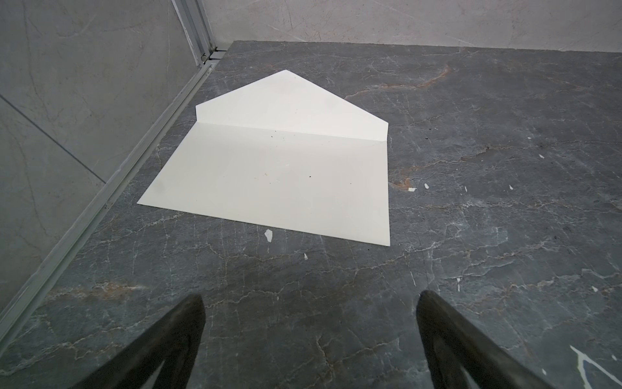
Euclidean distance, fingertips → the envelope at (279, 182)?
Options: 26.4 centimetres | 12.5 centimetres
Answer:
12.5 centimetres
